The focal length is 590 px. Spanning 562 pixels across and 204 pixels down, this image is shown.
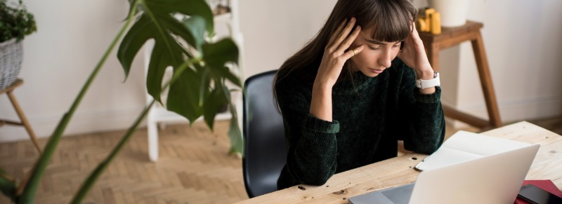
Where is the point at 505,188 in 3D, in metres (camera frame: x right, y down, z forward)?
(0.48, 0.18, 1.27)

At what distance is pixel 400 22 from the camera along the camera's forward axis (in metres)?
1.57

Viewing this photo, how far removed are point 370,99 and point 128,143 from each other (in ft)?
6.94

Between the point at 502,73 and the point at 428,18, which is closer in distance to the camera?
the point at 428,18

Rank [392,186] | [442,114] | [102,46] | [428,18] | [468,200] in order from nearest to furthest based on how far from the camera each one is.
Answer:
[468,200] → [392,186] → [442,114] → [428,18] → [102,46]

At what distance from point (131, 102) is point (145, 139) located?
0.26m

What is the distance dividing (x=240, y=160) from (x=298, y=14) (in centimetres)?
96

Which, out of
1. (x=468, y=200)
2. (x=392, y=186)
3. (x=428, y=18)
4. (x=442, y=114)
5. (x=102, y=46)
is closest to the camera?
(x=468, y=200)

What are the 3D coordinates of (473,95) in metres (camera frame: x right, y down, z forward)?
(1.17, -0.04, 3.62)

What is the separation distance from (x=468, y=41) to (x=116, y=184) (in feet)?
6.85

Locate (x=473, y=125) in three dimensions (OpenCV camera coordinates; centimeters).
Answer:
(104, 13, 320)

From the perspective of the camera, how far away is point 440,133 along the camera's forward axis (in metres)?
1.73

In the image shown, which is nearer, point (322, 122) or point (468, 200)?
point (468, 200)

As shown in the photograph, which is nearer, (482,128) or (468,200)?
(468,200)

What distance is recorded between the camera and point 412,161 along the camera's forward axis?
1610 millimetres

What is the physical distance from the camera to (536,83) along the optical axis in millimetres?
3639

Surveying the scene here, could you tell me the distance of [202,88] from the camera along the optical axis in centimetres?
78

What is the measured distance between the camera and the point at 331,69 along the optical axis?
158 cm

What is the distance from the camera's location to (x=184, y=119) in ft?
11.4

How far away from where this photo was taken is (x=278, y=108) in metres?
1.88

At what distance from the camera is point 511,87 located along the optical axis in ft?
11.9

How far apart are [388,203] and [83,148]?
8.18 ft

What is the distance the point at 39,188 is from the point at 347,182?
2.04 m
